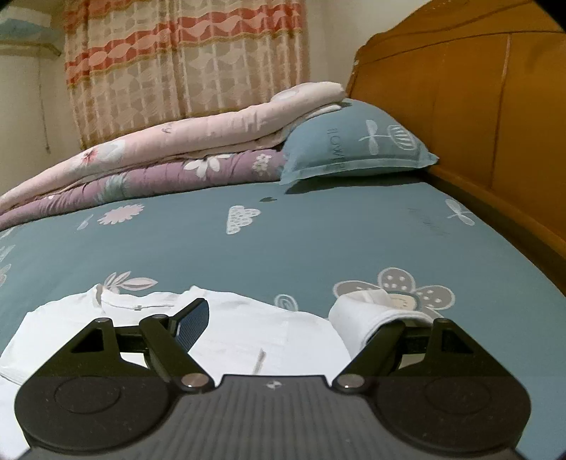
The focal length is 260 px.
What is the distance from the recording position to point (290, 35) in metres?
1.636

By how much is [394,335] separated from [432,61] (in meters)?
0.813

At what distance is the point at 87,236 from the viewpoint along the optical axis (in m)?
0.531

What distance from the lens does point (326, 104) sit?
673 millimetres

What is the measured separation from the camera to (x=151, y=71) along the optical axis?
5.492 ft

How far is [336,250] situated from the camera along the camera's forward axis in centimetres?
38.3

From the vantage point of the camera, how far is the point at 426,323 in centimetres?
8.5

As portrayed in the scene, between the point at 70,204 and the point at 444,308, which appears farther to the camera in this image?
the point at 70,204

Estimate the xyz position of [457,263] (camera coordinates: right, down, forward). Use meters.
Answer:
(0.265, 0.030, 0.314)

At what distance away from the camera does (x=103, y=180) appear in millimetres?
722

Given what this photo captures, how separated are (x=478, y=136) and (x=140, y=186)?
90.0 centimetres

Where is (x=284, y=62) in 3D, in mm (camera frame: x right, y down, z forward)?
(75, -1439, 1740)

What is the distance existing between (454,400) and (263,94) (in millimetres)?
2234

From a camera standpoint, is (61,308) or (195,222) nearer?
(61,308)

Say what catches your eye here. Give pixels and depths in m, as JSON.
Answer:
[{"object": "bedsheet", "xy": [318, 230], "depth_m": 0.444}]

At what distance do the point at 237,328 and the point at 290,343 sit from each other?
0.192ft

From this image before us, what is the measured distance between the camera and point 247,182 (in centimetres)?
73.3

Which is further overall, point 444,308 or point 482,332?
point 444,308
